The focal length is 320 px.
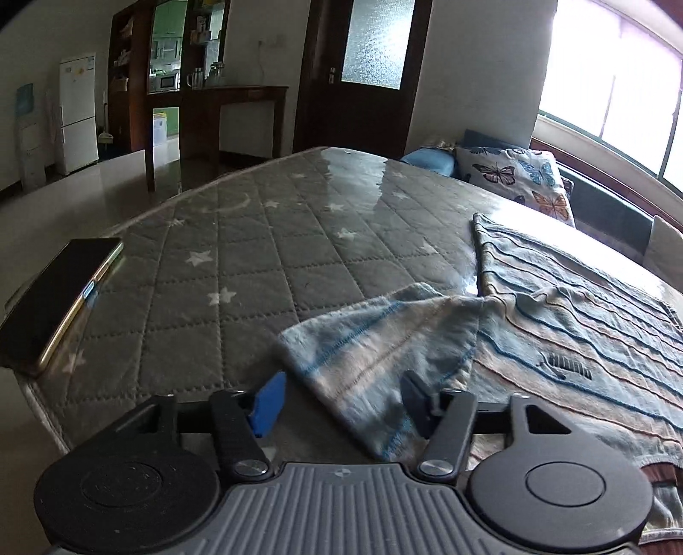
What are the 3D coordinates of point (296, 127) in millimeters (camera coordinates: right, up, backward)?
(-370, 1314, -2142)

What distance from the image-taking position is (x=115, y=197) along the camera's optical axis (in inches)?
80.25

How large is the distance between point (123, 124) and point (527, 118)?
4.449 m

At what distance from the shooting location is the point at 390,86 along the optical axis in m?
1.962

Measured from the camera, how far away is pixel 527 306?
0.245 m

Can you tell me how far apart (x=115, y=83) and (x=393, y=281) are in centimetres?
479.1

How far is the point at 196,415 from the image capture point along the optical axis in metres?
0.086

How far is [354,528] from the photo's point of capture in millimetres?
46

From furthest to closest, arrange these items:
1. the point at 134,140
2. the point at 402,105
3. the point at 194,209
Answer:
the point at 134,140, the point at 402,105, the point at 194,209

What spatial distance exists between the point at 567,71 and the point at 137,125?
4687 millimetres

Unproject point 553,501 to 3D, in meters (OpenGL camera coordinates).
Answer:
(0.041, -0.040, -0.043)

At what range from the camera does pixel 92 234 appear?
1.594 m

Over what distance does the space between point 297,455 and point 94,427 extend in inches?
4.37

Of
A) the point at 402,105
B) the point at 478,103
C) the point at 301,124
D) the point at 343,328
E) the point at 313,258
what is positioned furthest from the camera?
the point at 301,124

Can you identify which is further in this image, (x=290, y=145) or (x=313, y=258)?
(x=290, y=145)

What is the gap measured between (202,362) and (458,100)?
2066 mm

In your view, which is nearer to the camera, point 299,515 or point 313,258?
point 299,515

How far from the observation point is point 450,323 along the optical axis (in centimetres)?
20.5

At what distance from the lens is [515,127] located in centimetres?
152.8

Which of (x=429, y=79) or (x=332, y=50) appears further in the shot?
(x=332, y=50)

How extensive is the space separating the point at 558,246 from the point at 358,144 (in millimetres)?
2088

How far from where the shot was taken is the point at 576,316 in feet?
0.864

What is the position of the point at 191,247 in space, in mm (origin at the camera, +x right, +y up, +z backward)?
(-139, 47, -260)
